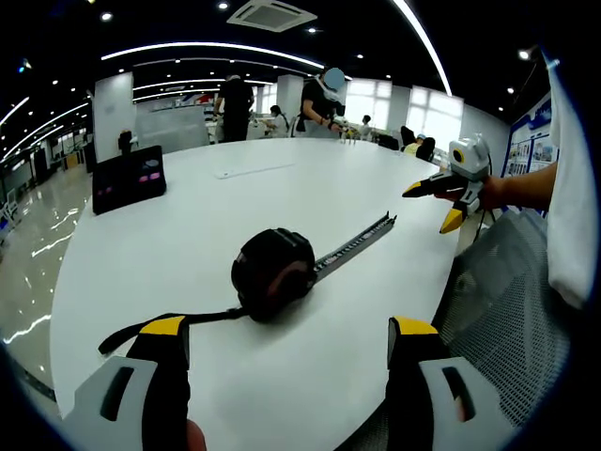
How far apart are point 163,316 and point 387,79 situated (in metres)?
6.701

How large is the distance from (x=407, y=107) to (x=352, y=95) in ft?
6.417

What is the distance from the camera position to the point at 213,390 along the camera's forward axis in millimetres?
125

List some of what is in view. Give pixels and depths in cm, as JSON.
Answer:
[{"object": "case", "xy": [273, 272], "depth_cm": 16.2}]

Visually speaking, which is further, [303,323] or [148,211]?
[148,211]

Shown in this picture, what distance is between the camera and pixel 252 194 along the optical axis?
0.463m

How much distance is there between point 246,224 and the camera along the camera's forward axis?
13.93 inches

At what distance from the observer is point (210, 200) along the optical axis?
0.421m

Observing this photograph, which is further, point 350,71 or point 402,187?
point 350,71

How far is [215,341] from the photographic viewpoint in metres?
0.169

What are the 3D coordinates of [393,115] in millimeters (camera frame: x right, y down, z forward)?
(2852, -3281, 4590)

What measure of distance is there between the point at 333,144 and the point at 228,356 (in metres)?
1.384

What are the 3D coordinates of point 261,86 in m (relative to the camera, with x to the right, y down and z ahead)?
(-1.196, -4.949, 5.638)

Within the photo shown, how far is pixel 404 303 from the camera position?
22.6 cm

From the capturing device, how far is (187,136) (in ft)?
3.278

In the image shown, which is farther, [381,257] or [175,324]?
[381,257]

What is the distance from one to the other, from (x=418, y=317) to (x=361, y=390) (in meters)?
0.126

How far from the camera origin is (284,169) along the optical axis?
65.6cm
